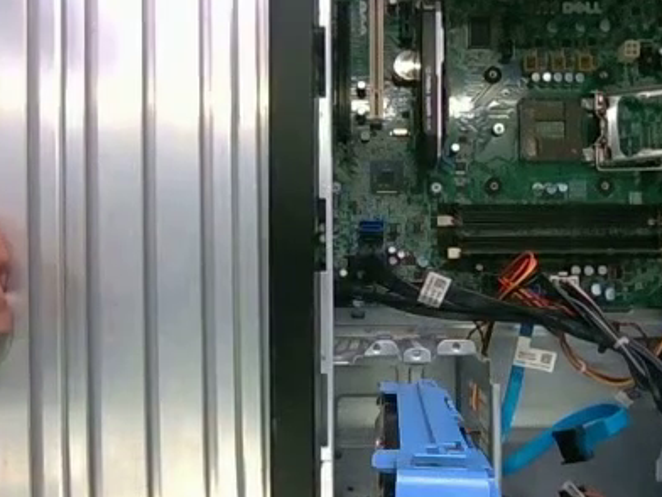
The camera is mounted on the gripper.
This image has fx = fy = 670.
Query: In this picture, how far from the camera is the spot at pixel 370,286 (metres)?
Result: 0.397 metres or so.
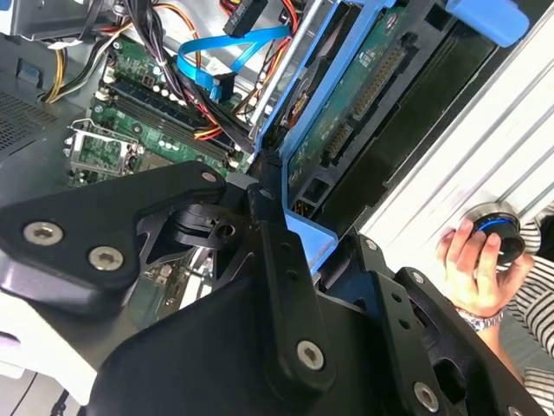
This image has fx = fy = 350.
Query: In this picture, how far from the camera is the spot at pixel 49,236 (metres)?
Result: 0.064 metres or so.
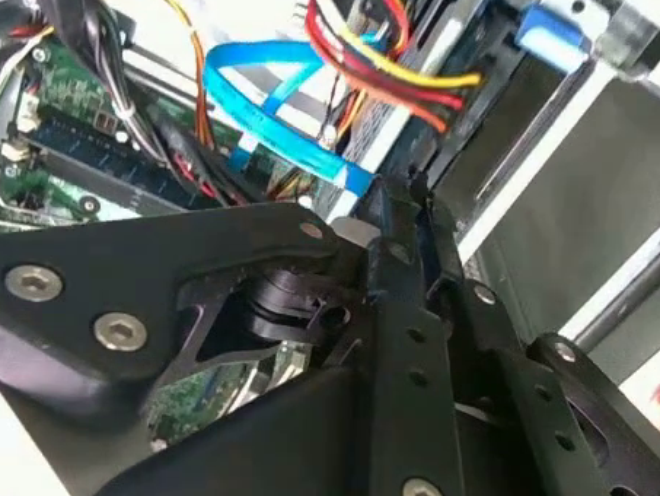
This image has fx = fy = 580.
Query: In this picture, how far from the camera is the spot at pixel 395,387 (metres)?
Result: 0.077 metres or so.
